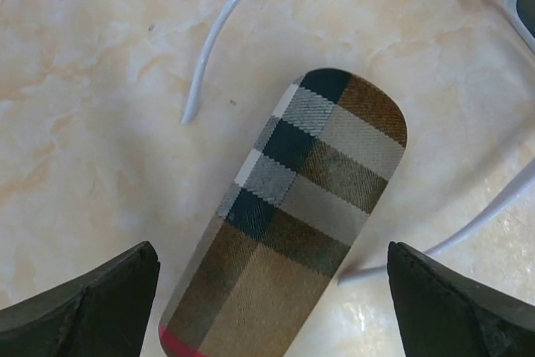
Tell the distance of the fingers tips to the plaid case at (285, 234). Measure in centimeters.
About 1.8 cm
